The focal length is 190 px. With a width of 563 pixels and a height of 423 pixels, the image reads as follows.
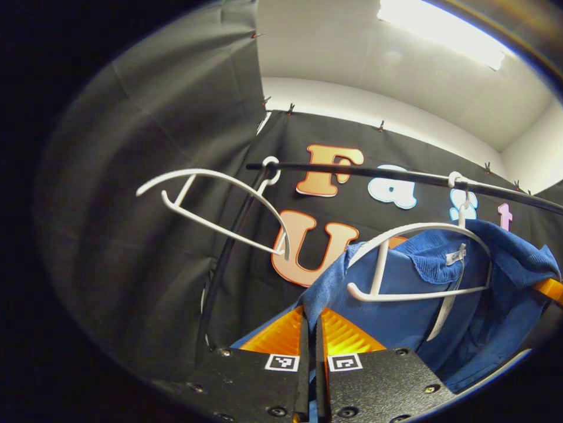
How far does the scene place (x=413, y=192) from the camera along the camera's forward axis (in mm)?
662

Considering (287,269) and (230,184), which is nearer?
(287,269)

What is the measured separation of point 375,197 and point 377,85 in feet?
6.071

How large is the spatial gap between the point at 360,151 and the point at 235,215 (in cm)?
68.3

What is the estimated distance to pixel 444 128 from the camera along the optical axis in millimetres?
1260

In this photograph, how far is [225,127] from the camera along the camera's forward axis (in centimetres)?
73.4

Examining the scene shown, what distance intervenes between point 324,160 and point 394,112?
4.698ft

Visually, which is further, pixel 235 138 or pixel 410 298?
pixel 235 138

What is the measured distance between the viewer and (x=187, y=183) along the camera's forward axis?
248 mm

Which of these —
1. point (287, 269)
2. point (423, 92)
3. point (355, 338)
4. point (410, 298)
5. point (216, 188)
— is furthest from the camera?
point (423, 92)

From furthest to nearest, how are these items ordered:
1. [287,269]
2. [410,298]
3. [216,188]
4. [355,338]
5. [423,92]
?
[423,92] → [216,188] → [287,269] → [410,298] → [355,338]

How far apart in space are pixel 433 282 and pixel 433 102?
2452 mm

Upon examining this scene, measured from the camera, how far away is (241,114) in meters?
0.807

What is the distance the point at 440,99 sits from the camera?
3.809ft

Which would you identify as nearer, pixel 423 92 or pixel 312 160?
pixel 312 160

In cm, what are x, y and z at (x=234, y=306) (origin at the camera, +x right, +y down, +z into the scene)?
(-23.6, 48.7, 74.3)

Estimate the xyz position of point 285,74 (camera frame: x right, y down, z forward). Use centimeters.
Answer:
(-5.6, -184.5, 168.9)

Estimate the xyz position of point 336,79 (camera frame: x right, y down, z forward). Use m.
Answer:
(0.536, -1.730, 1.572)

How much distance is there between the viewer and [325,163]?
819 millimetres

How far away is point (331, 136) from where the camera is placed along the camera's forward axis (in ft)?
2.899

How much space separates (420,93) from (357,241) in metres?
2.148

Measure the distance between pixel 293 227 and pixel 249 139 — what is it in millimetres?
611

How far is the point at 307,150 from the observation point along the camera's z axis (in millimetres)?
877
